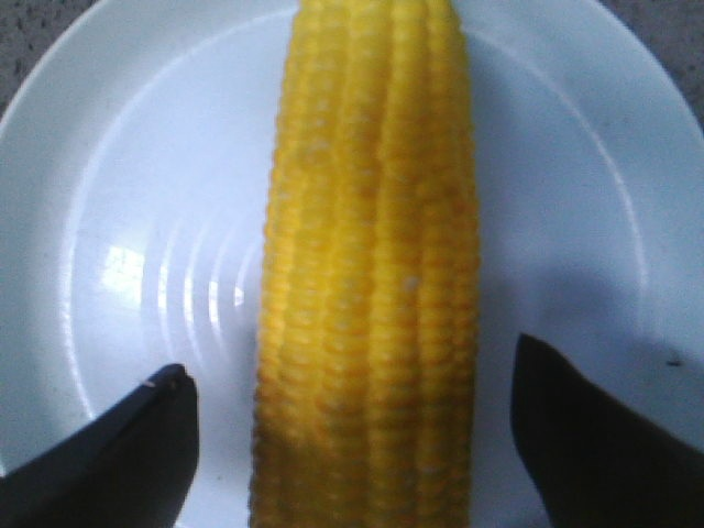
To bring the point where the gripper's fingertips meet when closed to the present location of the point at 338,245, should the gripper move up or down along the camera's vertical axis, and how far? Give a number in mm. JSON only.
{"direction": "up", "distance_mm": 33}

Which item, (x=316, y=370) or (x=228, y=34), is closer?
(x=316, y=370)

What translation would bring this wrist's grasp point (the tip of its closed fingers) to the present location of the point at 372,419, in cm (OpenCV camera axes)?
(0.1, -0.2, -1.9)

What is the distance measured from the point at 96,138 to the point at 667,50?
0.485 ft

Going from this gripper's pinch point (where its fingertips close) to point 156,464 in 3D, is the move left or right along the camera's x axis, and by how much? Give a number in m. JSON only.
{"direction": "left", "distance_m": 0.036}

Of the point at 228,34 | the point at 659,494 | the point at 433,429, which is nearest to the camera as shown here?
the point at 659,494

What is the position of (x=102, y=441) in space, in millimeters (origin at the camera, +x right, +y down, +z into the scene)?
(-37, 29, 83)

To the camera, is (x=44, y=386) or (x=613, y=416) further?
(x=44, y=386)

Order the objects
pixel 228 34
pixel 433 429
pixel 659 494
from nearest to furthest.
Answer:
1. pixel 659 494
2. pixel 433 429
3. pixel 228 34

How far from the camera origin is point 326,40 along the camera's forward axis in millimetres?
104

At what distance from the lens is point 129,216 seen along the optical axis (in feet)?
0.463

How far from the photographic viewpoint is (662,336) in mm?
134

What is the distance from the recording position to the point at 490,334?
141 millimetres

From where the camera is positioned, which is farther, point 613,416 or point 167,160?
point 167,160

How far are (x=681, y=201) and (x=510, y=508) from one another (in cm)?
8.6

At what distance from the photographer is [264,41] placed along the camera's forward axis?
0.442ft

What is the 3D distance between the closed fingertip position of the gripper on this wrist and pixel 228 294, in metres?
0.048

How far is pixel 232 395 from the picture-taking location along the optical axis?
0.144 meters

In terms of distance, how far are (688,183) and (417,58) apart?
0.072 metres

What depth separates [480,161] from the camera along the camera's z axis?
0.459ft

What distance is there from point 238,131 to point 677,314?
11.8cm

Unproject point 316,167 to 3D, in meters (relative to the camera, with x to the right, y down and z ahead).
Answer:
(-0.006, -0.016, 0.101)

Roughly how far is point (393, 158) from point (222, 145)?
0.060 m

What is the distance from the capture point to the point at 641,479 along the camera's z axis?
0.072 m

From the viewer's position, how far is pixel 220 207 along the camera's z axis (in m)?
0.142

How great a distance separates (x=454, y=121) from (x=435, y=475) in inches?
2.59

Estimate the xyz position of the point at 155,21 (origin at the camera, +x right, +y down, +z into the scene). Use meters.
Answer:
(-0.045, -0.053, 0.127)
